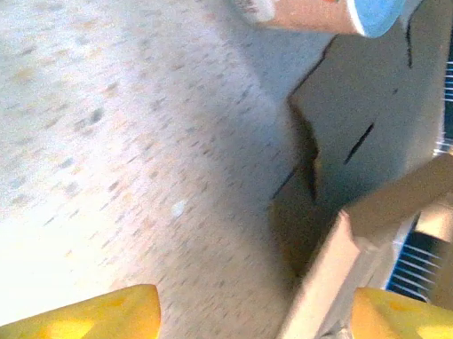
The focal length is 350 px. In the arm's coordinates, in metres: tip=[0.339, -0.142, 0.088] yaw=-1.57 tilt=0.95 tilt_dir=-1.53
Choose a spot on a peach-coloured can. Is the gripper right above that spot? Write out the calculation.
Peach-coloured can: pixel (358, 0)
Spot straight below the gripper: (95, 215)
Gap right in the picture ≈ 0.086 m
Gap up in the picture ≈ 0.077 m
Picture right, in the arm's axes = (cos(yaw), sin(yaw)) = (cos(-1.57), sin(-1.57)) = (0.001, -1.000)
Picture up, in the arm's axes = (-sin(yaw), cos(yaw)) = (1.000, 0.001)
Move = gap right · picture right + gap up · picture up = 0.086 · (0.001, -1.000) + 0.077 · (1.000, 0.001) = (0.077, -0.086) m
Target = tip + move = (0.339, -0.142) + (0.077, -0.086) = (0.416, -0.228) m
Distance to move = √(0.077² + (-0.086)²) = 0.115 m
Lined up (within 0.02 m)? 0.115 ≥ 0.02, so no
